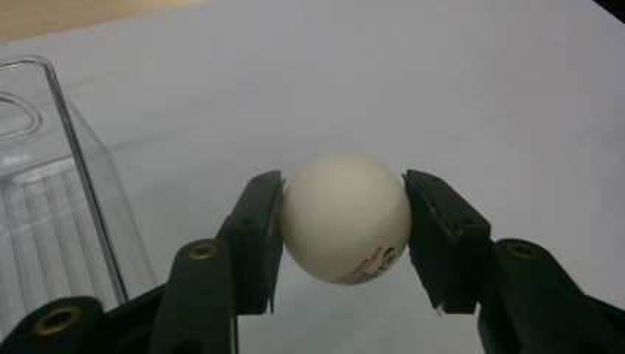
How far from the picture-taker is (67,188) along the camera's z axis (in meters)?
0.195

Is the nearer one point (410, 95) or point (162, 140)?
point (162, 140)

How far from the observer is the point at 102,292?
0.568ft

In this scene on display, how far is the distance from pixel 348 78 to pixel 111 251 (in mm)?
224

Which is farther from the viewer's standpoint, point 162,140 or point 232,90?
point 232,90

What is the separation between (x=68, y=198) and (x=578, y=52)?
486mm

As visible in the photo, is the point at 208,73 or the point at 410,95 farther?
the point at 410,95

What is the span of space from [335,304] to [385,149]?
120mm

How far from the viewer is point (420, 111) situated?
27.0cm

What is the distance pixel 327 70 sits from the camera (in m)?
0.274

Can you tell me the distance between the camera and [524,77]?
0.312m

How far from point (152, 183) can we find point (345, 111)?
0.495ft

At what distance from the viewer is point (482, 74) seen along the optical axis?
30.4 cm

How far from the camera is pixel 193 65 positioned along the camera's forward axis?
25.3 cm

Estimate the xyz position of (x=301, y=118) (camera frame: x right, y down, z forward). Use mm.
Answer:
(-9, -45, 247)

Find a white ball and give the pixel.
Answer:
[344,217]

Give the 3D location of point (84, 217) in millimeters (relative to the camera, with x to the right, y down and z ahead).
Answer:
(-136, 24, 189)

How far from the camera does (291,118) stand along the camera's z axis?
0.246 m
